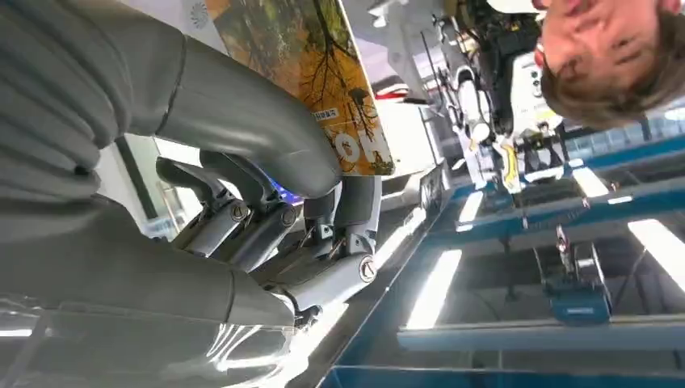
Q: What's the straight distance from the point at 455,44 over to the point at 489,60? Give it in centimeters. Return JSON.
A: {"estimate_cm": 18.5}
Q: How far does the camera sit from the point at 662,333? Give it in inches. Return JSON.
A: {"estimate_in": 71.1}
